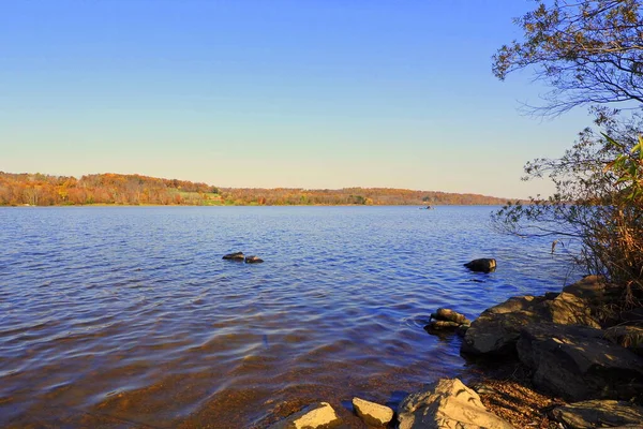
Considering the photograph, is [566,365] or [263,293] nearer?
[566,365]

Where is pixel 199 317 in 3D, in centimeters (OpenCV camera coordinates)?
(-399, 339, 1268)

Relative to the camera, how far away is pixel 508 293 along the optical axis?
683 inches

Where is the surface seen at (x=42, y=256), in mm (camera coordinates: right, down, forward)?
(-18019, 2732, 24969)

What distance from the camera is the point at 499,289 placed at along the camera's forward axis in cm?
1830

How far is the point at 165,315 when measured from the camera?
505 inches

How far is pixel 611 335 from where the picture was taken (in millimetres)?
7535

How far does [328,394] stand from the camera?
25.2 feet

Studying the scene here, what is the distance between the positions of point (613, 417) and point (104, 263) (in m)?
24.6

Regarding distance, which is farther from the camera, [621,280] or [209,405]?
[621,280]

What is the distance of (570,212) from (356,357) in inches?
270

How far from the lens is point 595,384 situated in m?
6.79

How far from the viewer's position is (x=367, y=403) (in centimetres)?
681

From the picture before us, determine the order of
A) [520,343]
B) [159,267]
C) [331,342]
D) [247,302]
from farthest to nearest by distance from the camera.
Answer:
[159,267]
[247,302]
[331,342]
[520,343]

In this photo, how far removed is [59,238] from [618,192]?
4097 centimetres

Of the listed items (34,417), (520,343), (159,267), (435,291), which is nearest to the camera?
(34,417)

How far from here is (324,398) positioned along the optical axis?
7.48 meters

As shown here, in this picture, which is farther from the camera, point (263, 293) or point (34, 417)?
point (263, 293)

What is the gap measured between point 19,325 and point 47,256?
1612cm

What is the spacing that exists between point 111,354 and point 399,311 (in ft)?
30.0

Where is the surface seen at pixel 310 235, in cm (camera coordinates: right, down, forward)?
(-132, 246, 4547)

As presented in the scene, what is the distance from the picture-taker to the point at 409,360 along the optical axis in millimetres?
9500

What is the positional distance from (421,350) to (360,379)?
2573 mm
